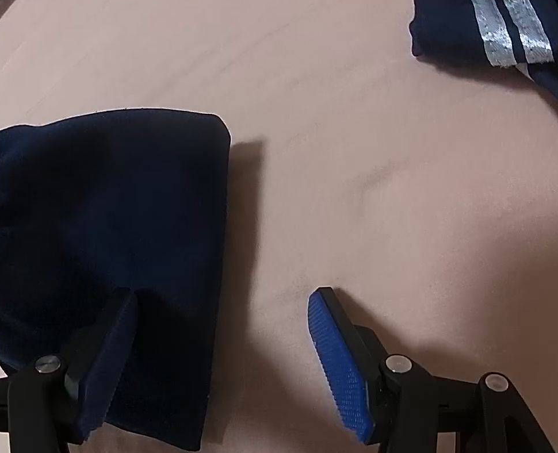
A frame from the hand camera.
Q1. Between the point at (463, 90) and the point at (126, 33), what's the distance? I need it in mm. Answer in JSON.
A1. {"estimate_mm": 233}

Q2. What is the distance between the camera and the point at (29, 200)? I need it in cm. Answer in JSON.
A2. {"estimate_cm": 10.1}

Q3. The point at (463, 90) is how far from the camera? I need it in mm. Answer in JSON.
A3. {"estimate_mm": 117}

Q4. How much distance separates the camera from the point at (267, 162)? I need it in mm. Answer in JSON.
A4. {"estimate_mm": 146}

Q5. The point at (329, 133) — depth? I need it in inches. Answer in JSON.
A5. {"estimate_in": 5.4}

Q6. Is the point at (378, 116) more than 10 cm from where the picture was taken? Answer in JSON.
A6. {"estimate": true}

